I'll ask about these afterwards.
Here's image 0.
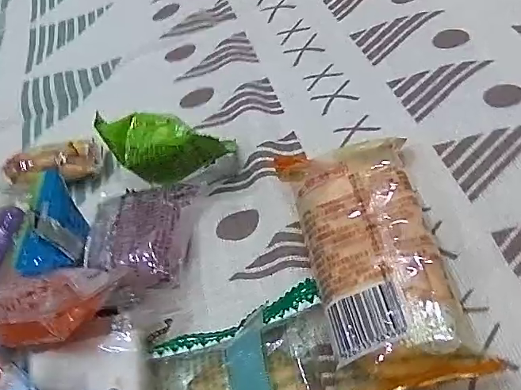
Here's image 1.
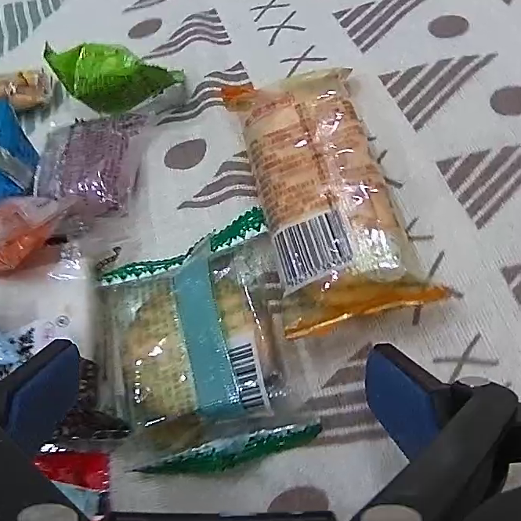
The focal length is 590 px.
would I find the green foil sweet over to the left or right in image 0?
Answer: left
